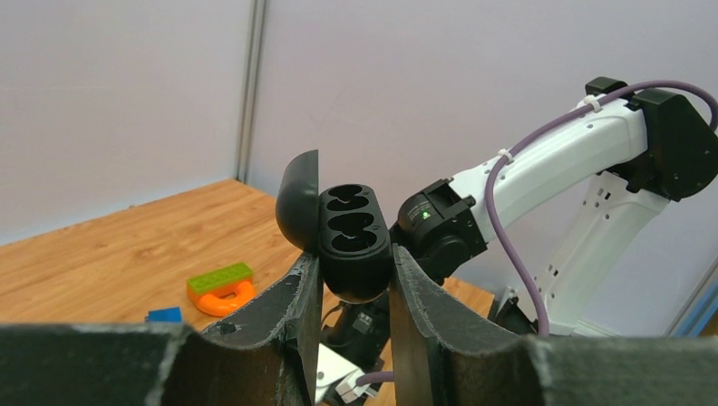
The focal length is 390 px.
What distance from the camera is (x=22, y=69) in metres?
0.57

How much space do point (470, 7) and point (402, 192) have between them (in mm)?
388

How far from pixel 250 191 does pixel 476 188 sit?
0.72m

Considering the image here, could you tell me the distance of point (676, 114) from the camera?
34.9 cm

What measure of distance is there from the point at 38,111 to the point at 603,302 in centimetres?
103.9

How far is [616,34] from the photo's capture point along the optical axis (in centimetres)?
63.1

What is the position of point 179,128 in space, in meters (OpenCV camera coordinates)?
(-0.388, -0.161, 0.848)

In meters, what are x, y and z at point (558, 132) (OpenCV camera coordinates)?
(0.194, -0.068, 0.378)

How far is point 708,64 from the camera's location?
1.936ft

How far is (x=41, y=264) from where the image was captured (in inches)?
23.28

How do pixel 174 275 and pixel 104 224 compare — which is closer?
pixel 174 275

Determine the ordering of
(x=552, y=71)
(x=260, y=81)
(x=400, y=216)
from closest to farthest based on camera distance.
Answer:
(x=400, y=216), (x=552, y=71), (x=260, y=81)

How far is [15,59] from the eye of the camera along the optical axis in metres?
0.56

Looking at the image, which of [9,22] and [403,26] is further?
[403,26]

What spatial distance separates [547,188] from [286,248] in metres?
0.53

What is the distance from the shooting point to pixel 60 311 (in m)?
0.52

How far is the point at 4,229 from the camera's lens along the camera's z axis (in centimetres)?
62.2

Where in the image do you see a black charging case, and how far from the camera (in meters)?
(354, 240), 0.132 meters
